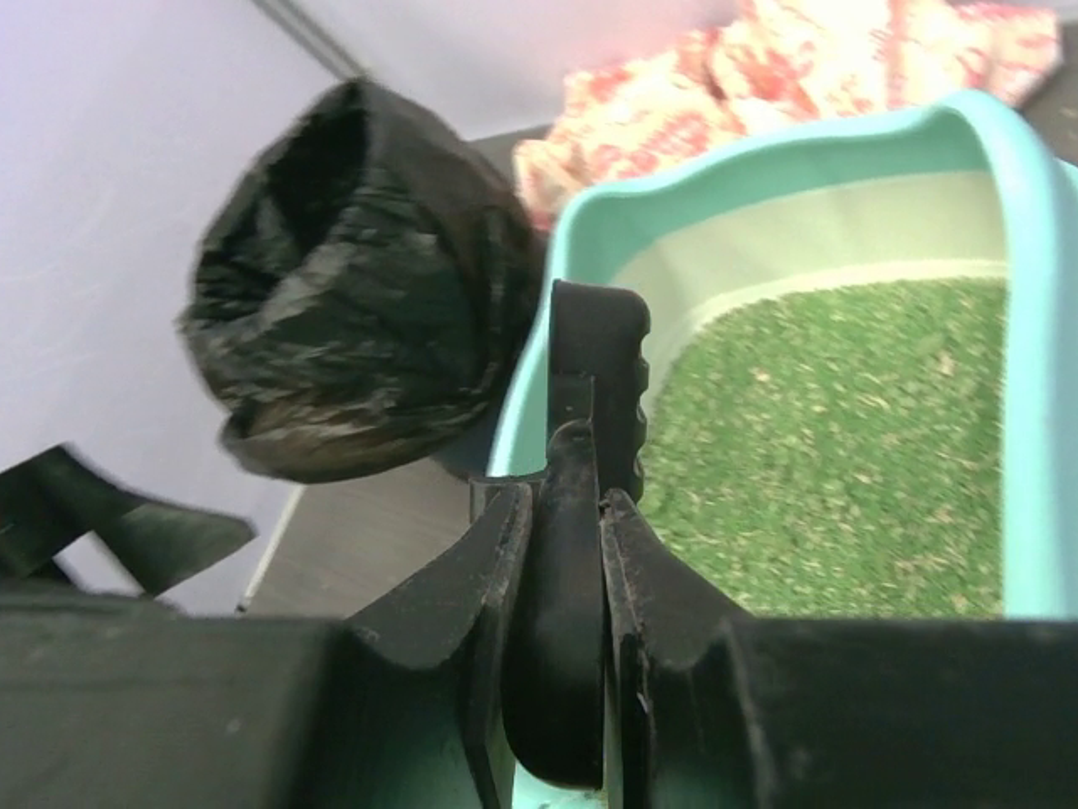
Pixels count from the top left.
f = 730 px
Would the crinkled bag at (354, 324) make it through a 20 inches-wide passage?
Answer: Yes.
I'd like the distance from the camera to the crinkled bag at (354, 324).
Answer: 45.8 centimeters.
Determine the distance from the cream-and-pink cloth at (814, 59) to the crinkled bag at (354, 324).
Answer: 34.7 centimeters.
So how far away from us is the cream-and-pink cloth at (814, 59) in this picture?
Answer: 47.9 centimeters.
